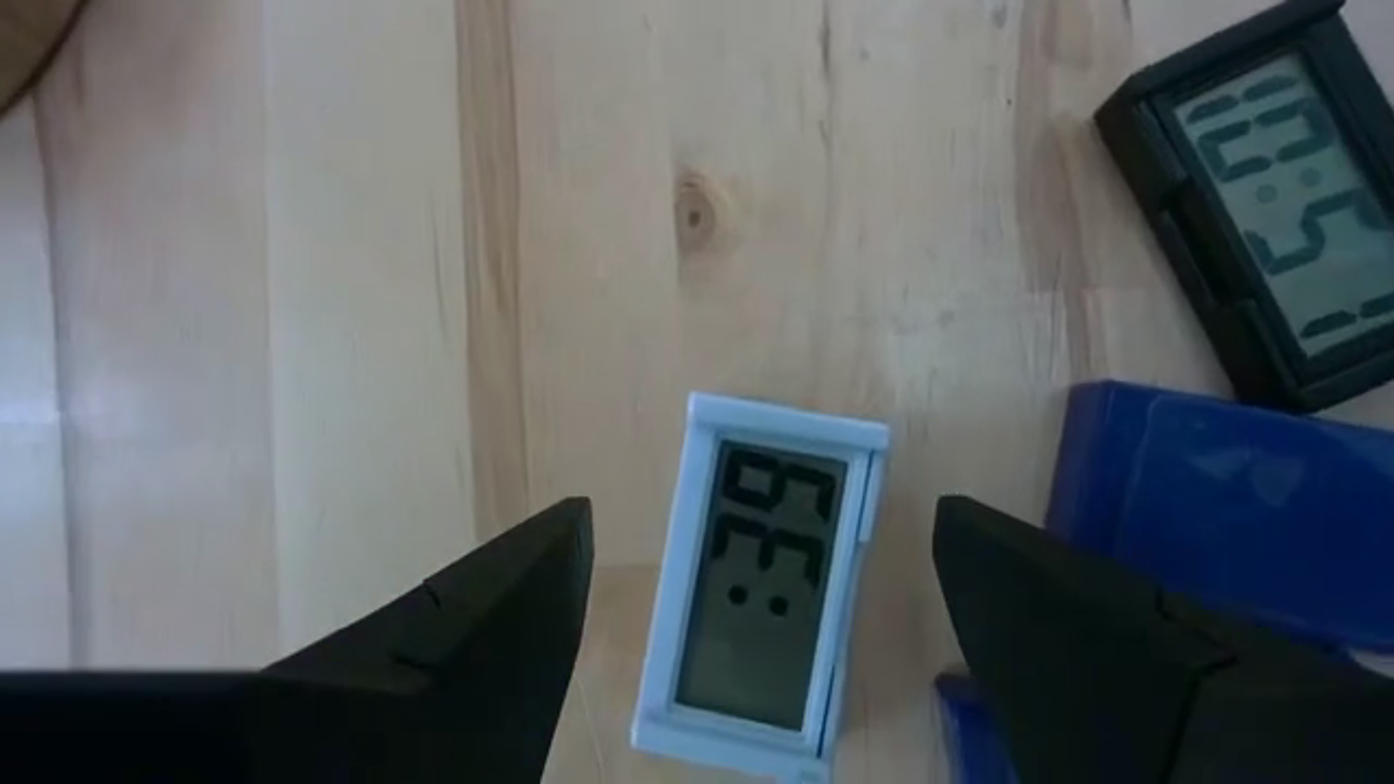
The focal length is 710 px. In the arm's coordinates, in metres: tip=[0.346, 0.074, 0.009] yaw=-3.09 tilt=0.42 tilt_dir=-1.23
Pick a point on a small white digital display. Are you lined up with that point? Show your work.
Small white digital display: at (761, 589)
Where the gripper would land: (770, 515)
Offset right in the image ~ -0.002 m
Offset up in the image ~ -0.012 m
Image right, in the arm's axes = (cos(yaw), sin(yaw)) = (cos(-3.09), sin(-3.09)) = (-0.999, -0.052)
Image up, in the arm's axes = (-sin(yaw), cos(yaw)) = (0.052, -0.999)
Move = offset right * image right + offset up * image up = -0.002 * (-0.999, -0.052) + (-0.012) * (0.052, -0.999) = (0.001, 0.012) m
Goal = tip + move = (0.346, 0.074) + (0.001, 0.012) = (0.347, 0.086) m
Length of the move = sqrt(0.001**2 + 0.012**2) = 0.012 m
Lined up (within 0.02 m)? 0.012 < 0.02, so yes
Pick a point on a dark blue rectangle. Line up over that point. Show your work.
Dark blue rectangle: at (1220, 512)
Where the gripper would land: (770, 515)
Offset right in the image ~ 0.068 m
Offset up in the image ~ 0.001 m
Image right, in the arm's axes = (cos(yaw), sin(yaw)) = (cos(-3.09), sin(-3.09)) = (-0.999, -0.052)
Image up, in the arm's axes = (-sin(yaw), cos(yaw)) = (0.052, -0.999)
Move = offset right * image right + offset up * image up = 0.068 * (-0.999, -0.052) + 0.001 * (0.052, -0.999) = (-0.068, -0.005) m
Goal = tip + move = (0.346, 0.074) + (-0.068, -0.005) = (0.278, 0.069) m
Length of the move = sqrt((-0.068)**2 + (-0.005)**2) = 0.068 m
Lined up to begin with (within 0.02 m)? 0.068 >= 0.02, so no
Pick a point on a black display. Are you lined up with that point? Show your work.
Black display: at (1277, 197)
Where the gripper would land: (770, 515)
Offset right in the image ~ 0.080 m
Offset up in the image ~ 0.051 m
Image right, in the arm's axes = (cos(yaw), sin(yaw)) = (cos(-3.09), sin(-3.09)) = (-0.999, -0.052)
Image up, in the arm's axes = (-sin(yaw), cos(yaw)) = (0.052, -0.999)
Move = offset right * image right + offset up * image up = 0.080 * (-0.999, -0.052) + 0.051 * (0.052, -0.999) = (-0.077, -0.055) m
Goal = tip + move = (0.346, 0.074) + (-0.077, -0.055) = (0.269, 0.019) m
Length of the move = sqrt((-0.077)**2 + (-0.055)**2) = 0.095 m
Lined up (within 0.02 m)? 0.095 >= 0.02, so no
